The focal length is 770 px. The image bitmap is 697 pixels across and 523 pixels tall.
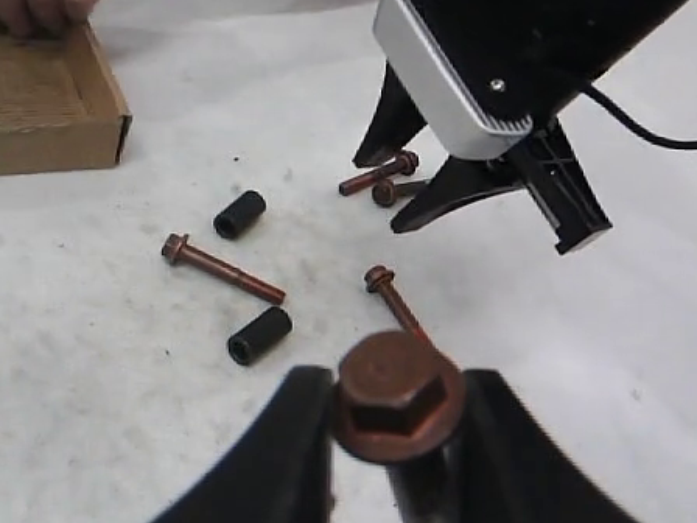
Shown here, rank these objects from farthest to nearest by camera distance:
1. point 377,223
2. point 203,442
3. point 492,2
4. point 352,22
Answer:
1. point 352,22
2. point 377,223
3. point 203,442
4. point 492,2

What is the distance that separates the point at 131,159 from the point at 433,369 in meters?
0.420

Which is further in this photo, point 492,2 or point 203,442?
point 203,442

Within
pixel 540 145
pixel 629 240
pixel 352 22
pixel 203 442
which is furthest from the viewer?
pixel 352 22

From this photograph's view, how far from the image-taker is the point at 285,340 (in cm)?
42.5

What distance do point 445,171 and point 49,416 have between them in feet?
0.676

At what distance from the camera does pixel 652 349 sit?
0.516m

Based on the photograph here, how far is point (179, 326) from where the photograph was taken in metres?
0.410

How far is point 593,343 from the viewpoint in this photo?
50.1 cm

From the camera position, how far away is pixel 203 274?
44.0cm

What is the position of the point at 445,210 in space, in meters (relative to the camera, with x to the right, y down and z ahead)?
(0.046, -0.024, 0.360)

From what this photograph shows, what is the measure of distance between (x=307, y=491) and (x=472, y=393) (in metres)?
0.027

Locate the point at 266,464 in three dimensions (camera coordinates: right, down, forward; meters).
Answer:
(-0.009, 0.022, 0.087)

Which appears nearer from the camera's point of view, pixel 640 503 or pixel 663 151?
pixel 640 503

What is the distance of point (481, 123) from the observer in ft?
0.820

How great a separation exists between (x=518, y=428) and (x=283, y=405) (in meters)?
0.030

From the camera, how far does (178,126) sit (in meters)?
0.529

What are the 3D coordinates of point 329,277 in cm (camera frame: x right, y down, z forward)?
(-1.2, 1.0, 46.9)

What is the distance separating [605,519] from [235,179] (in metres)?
0.449

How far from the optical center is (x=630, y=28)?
27.8 cm

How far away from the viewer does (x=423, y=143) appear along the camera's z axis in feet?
2.001

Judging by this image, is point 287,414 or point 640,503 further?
point 640,503

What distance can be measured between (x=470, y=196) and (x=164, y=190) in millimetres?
220
